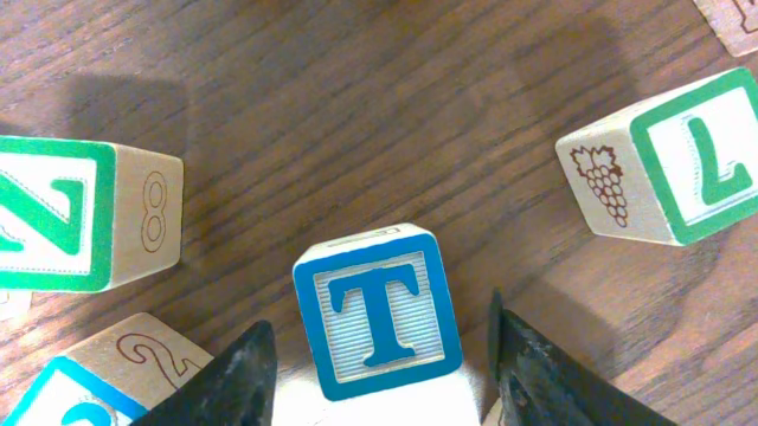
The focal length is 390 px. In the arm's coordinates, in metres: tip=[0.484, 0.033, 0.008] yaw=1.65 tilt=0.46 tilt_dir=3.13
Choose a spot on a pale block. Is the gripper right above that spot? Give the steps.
Pale block: pixel (90, 193)
Going straight down, the gripper lands at: (374, 351)
Gap right in the picture ≈ -0.056 m
Gap up in the picture ≈ 0.038 m
Picture right, in the arm's axes = (cos(yaw), sin(yaw)) = (cos(1.65), sin(1.65)) = (-0.079, 0.997)
Picture up, in the arm's axes = (-sin(yaw), cos(yaw)) = (-0.997, -0.079)
Move = gap right × picture right + gap up × picture up = -0.056 × (-0.079, 0.997) + 0.038 × (-0.997, -0.079) = (-0.033, -0.059) m
Goal = tip + move = (0.484, 0.033) + (-0.033, -0.059) = (0.451, -0.026) m
Distance to move = √((-0.033)² + (-0.059)²) = 0.068 m
Lined up (within 0.02 m)? 0.068 ≥ 0.02, so no
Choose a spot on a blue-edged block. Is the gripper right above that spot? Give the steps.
Blue-edged block: pixel (372, 290)
Going straight down, the gripper lands at: (374, 351)
Gap right in the picture ≈ 0.000 m
Gap up in the picture ≈ 0.019 m
Picture right, in the arm's axes = (cos(yaw), sin(yaw)) = (cos(1.65), sin(1.65)) = (-0.079, 0.997)
Picture up, in the arm's axes = (-sin(yaw), cos(yaw)) = (-0.997, -0.079)
Move = gap right × picture right + gap up × picture up = 0.000 × (-0.079, 0.997) + 0.019 × (-0.997, -0.079) = (-0.019, -0.002) m
Goal = tip + move = (0.484, 0.033) + (-0.019, -0.002) = (0.465, 0.031) m
Distance to move = √((-0.019)² + (-0.002)²) = 0.019 m
Lined up (within 0.02 m)? 0.019 < 0.02, so yes
